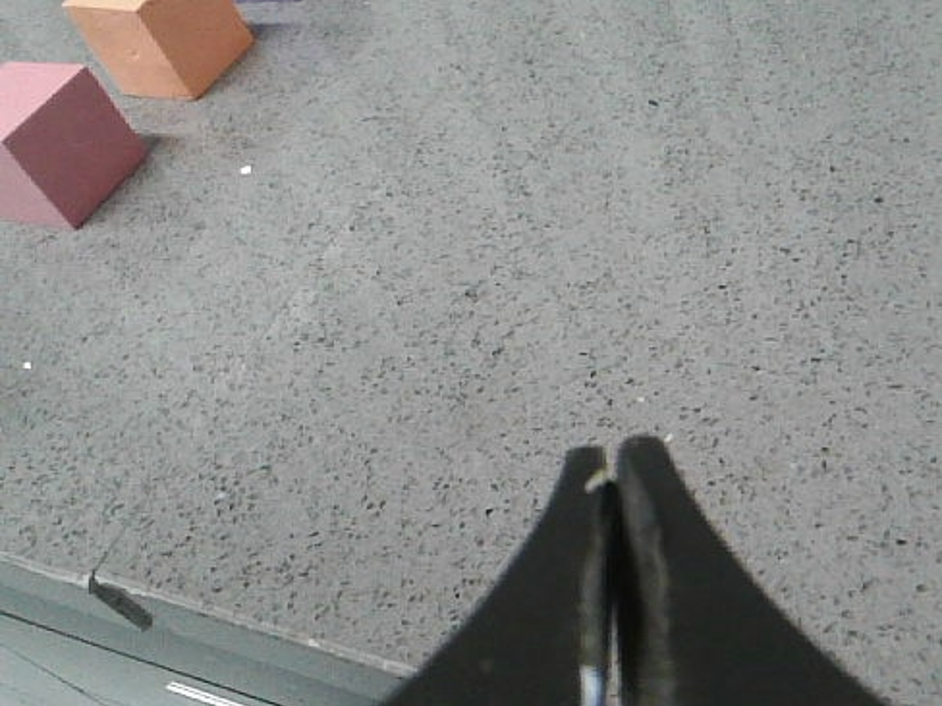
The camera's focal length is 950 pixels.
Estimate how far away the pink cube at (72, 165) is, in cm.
47.5
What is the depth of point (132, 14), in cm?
51.0
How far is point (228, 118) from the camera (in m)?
0.529
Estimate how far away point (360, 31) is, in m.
0.566
